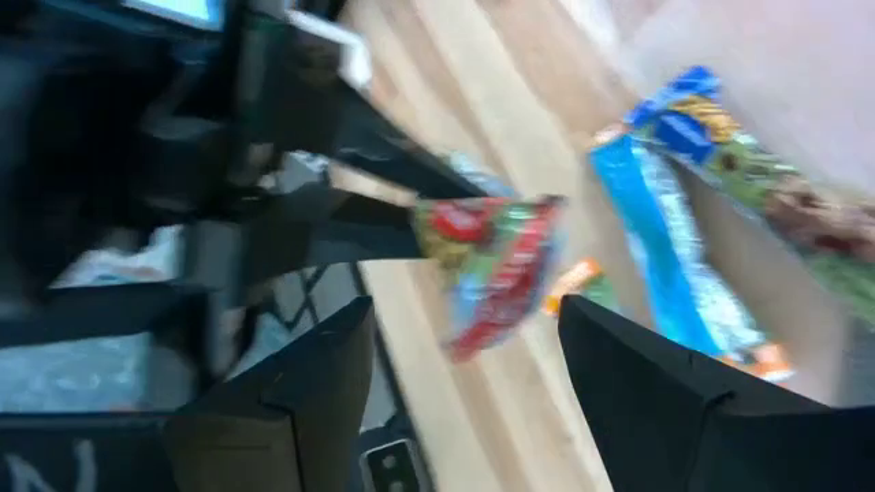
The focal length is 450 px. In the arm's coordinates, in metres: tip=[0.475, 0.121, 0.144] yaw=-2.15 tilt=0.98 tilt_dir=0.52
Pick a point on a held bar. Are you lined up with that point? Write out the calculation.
Held bar: at (492, 267)
Where the gripper would land if lowered straight down: (699, 293)
Error right in the image ≈ -0.005 m
Error up in the image ≈ 0.012 m
Image right, in the arm's axes = (cos(yaw), sin(yaw)) = (cos(-2.15), sin(-2.15)) = (-0.547, -0.837)
Image up, in the arm's axes = (-sin(yaw), cos(yaw)) = (0.837, -0.547)
Move = error right × image right + error up × image up = -0.005 × (-0.547, -0.837) + 0.012 × (0.837, -0.547) = (0.013, -0.002) m
New position = tip + move = (0.475, 0.121) + (0.013, -0.002) = (0.488, 0.119) m
Length of the move = √(0.013² + (-0.002)²) = 0.013 m
Lined up (within 0.02 m)? 0.013 < 0.02, so yes
